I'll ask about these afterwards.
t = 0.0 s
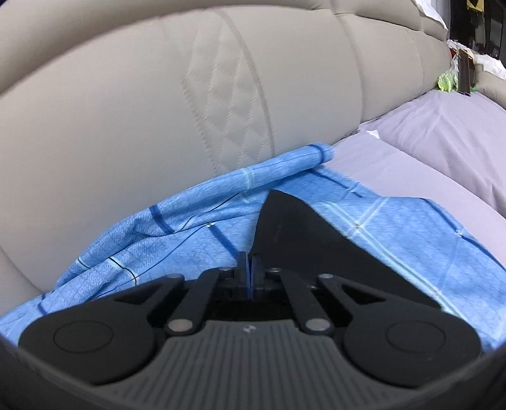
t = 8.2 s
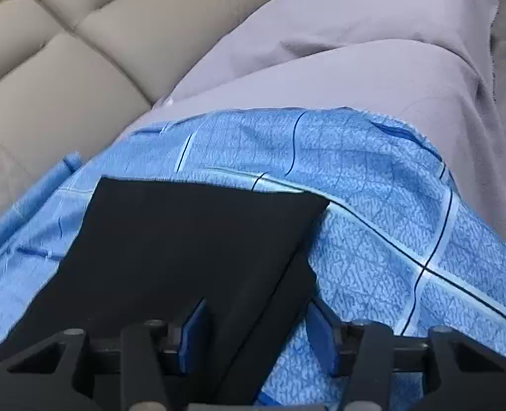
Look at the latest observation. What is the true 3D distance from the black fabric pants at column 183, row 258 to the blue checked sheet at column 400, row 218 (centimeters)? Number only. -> 10.2
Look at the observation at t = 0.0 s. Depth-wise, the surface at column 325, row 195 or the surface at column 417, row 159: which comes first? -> surface at column 325, row 195
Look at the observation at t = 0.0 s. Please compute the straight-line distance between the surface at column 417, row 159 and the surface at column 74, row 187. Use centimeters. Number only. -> 55.6
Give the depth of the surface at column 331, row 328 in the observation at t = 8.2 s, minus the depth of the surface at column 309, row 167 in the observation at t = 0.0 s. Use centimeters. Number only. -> -20.3
